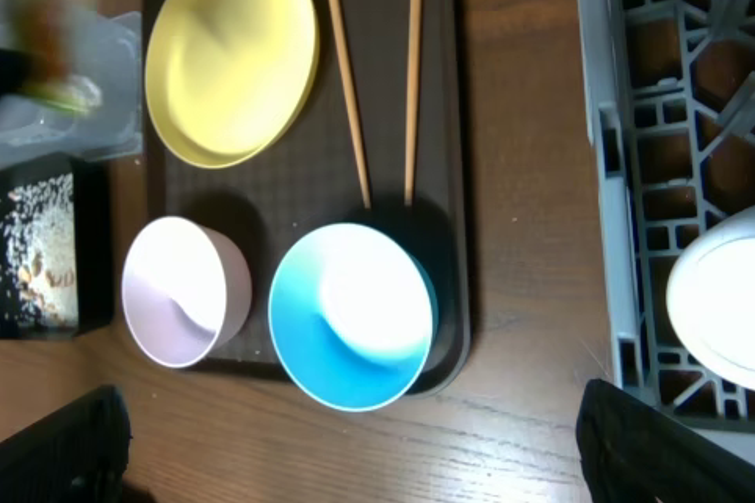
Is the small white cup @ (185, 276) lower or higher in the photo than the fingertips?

Higher.

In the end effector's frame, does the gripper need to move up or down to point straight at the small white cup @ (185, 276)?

Down.

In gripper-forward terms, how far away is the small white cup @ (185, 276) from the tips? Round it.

0.32 m.

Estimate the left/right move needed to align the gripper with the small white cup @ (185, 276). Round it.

Left by 0.14 m.

